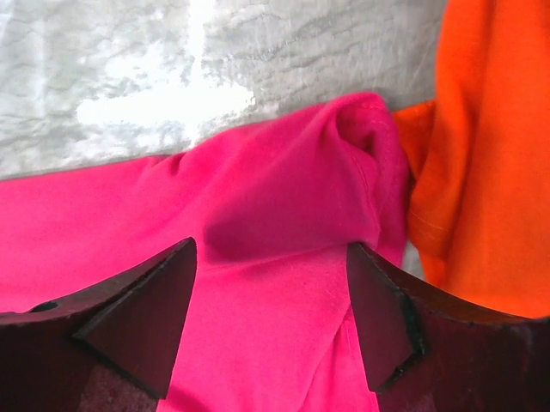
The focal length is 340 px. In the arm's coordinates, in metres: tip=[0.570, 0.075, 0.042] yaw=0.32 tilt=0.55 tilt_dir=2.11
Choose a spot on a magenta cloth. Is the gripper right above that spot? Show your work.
Magenta cloth: pixel (271, 196)
Going straight down, the gripper lands at: (270, 245)
Error right in the image ≈ 0.002 m
Error up in the image ≈ 0.024 m
Image right, in the arm's axes = (cos(yaw), sin(yaw)) = (cos(0.32), sin(0.32)) = (0.949, 0.315)
Image up, in the arm's axes = (-sin(yaw), cos(yaw)) = (-0.315, 0.949)
Move = error right * image right + error up * image up = 0.002 * (0.949, 0.315) + 0.024 * (-0.315, 0.949) = (-0.006, 0.023) m
Goal = tip + move = (0.570, 0.075) + (-0.006, 0.023) = (0.564, 0.098) m
Length of the move = sqrt((-0.006)^2 + 0.023^2) = 0.024 m
Lined up (within 0.02 m)? 0.024 >= 0.02, so no
